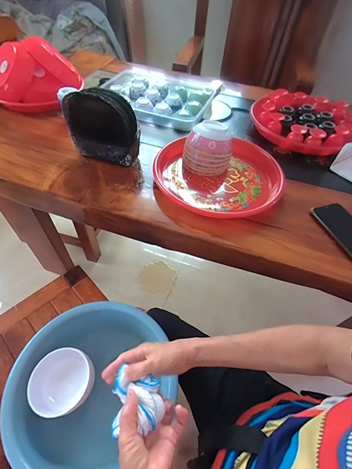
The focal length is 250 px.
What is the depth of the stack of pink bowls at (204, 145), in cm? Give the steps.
Opposite edges: (207, 120), (207, 176)
Real span ≈ 13.0 cm
Apparent span = 176 - 120 = 56 px
Depth = focal length * real span / apparent span = 250 * 13.0 / 56 = 58.0 cm
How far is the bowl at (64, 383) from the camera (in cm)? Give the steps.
Opposite edges: (60, 348), (60, 417)
Real span ≈ 13.5 cm
Apparent span = 417 - 348 = 69 px
Depth = focal length * real span / apparent span = 250 * 13.5 / 69 = 48.9 cm
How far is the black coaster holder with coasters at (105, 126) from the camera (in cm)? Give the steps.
Opposite edges: (68, 129), (140, 129)
Real span ≈ 16.1 cm
Apparent span = 140 - 68 = 72 px
Depth = focal length * real span / apparent span = 250 * 16.1 / 72 = 55.9 cm
